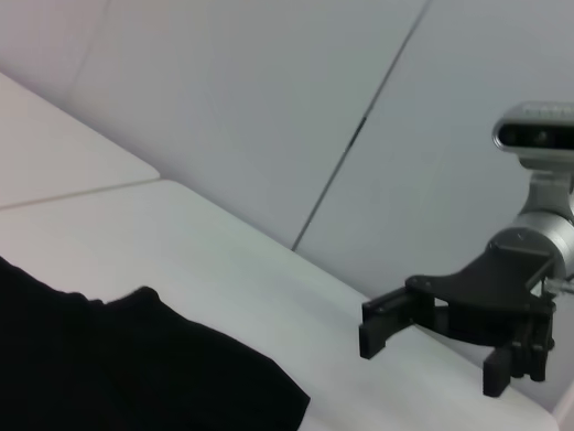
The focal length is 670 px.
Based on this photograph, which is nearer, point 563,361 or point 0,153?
point 0,153

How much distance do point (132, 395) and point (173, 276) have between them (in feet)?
0.759

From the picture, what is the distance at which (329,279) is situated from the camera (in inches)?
33.96

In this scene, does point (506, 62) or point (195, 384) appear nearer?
point (195, 384)

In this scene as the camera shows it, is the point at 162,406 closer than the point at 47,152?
Yes

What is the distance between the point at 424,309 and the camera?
428mm

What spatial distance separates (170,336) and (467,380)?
405mm

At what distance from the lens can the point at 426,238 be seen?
85.1cm

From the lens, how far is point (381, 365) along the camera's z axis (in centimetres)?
69.9

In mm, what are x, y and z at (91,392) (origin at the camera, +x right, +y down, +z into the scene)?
(-116, 106, 407)

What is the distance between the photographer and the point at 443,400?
69.5 cm

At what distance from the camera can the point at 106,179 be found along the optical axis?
2.585 feet

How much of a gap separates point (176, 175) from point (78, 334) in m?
0.485

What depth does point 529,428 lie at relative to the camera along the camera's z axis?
742 mm

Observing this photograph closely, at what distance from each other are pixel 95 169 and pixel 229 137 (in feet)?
0.607

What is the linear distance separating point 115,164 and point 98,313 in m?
0.382

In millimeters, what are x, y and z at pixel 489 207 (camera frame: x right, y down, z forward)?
(250, -10, 826)

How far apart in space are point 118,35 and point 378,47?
1.153ft

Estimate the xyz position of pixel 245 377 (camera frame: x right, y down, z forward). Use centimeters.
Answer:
(-3.2, 12.3, 51.3)

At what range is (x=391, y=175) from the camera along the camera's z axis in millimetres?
850

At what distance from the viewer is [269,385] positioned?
0.512 metres

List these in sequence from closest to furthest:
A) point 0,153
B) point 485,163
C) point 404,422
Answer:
1. point 404,422
2. point 0,153
3. point 485,163

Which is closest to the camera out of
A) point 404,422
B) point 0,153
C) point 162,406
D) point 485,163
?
point 162,406
